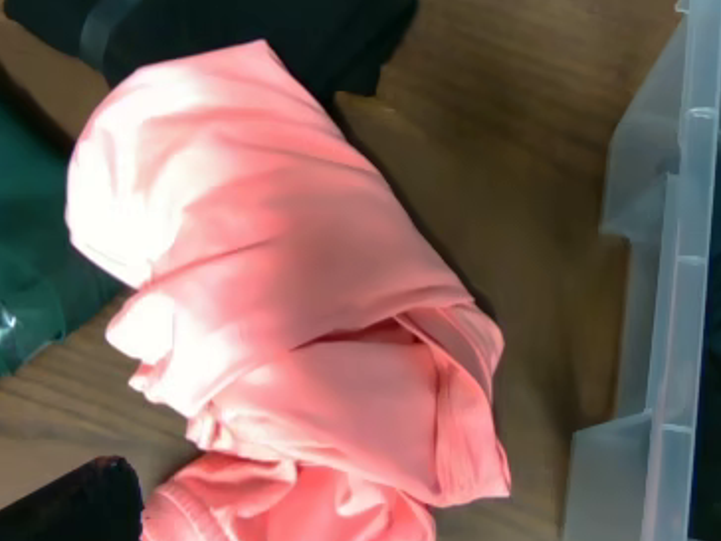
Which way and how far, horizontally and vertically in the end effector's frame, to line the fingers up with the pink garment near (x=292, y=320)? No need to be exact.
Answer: Left 5 cm, down 6 cm
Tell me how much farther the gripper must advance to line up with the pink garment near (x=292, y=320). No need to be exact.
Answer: 14 cm
